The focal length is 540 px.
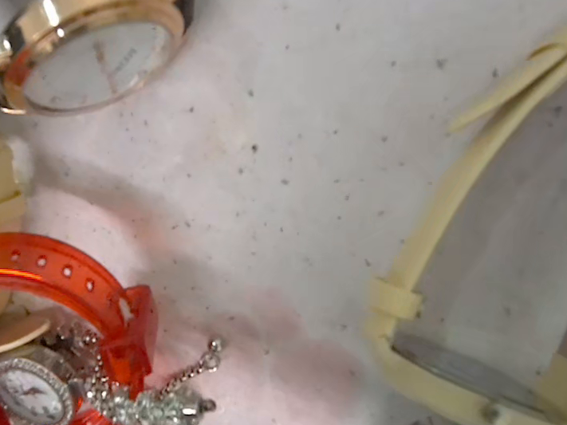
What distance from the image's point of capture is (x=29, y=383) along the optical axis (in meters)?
0.128

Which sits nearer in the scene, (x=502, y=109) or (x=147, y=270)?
(x=502, y=109)

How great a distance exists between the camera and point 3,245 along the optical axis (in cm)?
11.4

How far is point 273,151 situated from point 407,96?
1.22 inches

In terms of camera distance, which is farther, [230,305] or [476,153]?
[230,305]

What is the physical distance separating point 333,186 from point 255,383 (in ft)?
0.168

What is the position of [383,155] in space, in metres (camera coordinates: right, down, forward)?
(0.021, -0.011, 0.131)

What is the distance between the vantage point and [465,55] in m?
0.128

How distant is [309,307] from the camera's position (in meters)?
0.136

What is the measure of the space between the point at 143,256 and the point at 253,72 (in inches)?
1.99

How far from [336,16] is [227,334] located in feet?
0.245

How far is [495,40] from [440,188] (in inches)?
1.26

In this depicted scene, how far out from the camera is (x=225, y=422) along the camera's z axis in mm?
141

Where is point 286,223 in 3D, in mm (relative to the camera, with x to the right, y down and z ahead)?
(0, 3, 134)

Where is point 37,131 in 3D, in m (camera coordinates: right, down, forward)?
(-0.065, -0.020, 0.134)

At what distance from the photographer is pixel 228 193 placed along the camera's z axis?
13.4 cm

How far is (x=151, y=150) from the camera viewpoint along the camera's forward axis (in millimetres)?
133

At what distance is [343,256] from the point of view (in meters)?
0.134

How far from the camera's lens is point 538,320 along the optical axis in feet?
0.440

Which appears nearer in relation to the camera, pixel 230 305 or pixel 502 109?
pixel 502 109

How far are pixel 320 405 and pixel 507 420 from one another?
4.9 cm
